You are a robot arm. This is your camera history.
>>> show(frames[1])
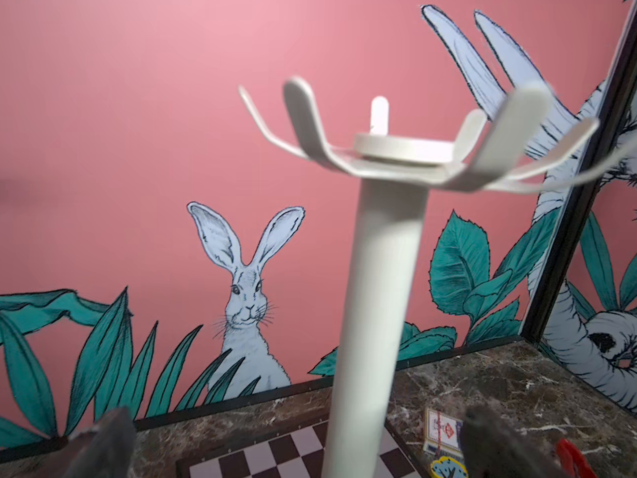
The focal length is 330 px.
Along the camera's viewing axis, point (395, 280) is 3.8 inches out.
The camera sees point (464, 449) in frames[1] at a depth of 4.0 inches.
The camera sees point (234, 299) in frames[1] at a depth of 19.2 inches.
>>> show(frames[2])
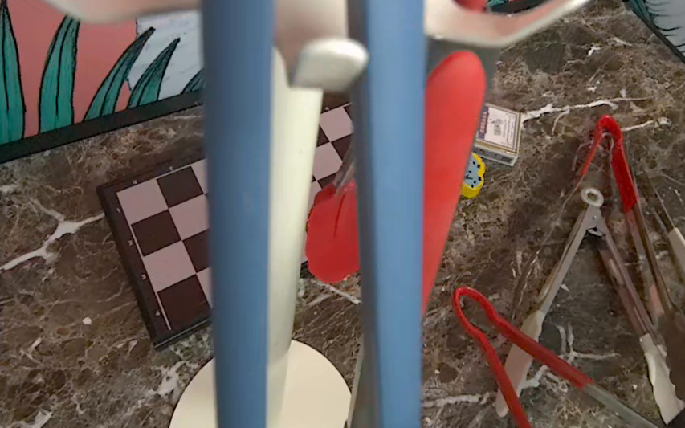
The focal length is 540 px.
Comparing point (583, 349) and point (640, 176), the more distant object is point (640, 176).
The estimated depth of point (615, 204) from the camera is 22.1 inches.
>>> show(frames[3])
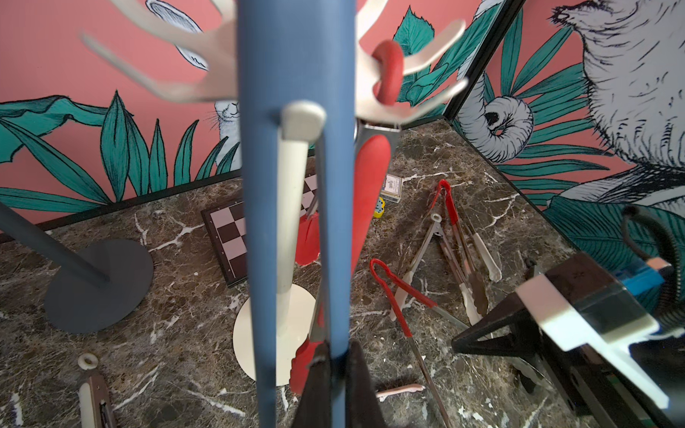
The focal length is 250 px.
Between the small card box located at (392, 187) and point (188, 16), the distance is 17.8 inches.
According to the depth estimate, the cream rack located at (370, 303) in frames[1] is 3.8 inches from the camera.
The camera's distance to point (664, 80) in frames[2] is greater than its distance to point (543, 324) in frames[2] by 6.8 inches.
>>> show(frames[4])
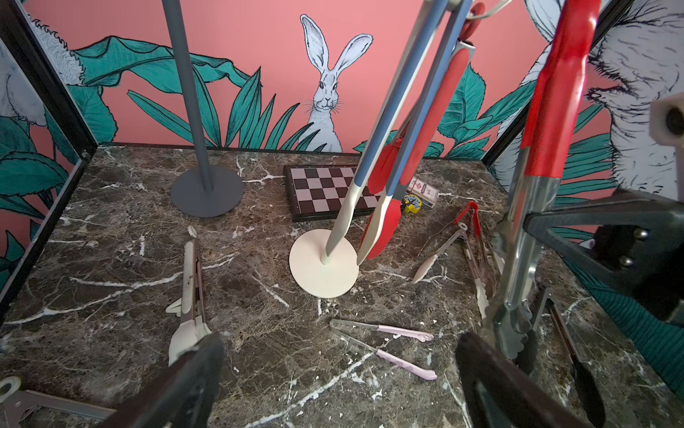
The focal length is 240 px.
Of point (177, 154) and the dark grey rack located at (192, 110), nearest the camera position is the dark grey rack located at (192, 110).
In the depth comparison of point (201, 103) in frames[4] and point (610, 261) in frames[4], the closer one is point (610, 261) in frames[4].
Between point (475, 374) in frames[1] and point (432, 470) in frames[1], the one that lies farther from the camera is point (475, 374) in frames[1].
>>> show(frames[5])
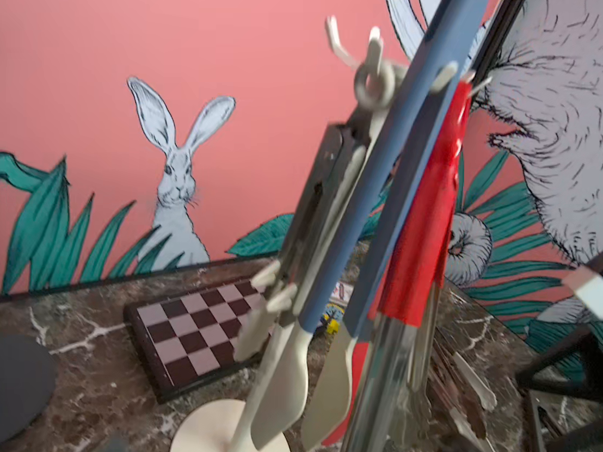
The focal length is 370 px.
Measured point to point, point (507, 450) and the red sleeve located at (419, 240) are 20.0 inches apart.
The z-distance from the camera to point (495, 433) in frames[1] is 3.4 inches.
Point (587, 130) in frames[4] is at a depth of 25.8 inches.
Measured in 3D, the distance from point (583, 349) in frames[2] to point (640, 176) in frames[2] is 8.6 inches.
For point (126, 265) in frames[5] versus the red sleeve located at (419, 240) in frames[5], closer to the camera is the red sleeve located at (419, 240) in frames[5].
